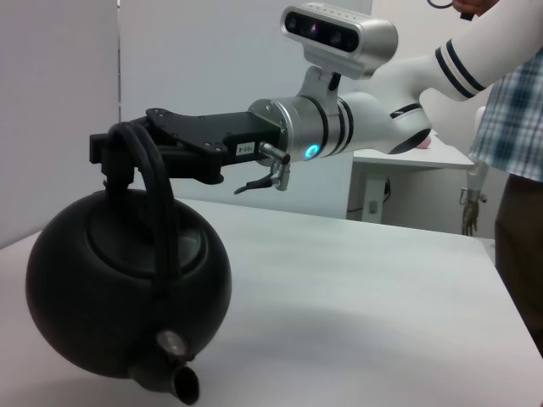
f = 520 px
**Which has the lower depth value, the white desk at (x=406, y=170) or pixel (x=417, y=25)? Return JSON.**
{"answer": "white desk at (x=406, y=170)"}

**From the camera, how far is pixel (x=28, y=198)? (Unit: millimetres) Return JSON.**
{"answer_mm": 667}

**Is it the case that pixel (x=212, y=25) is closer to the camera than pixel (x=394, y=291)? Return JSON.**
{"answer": false}

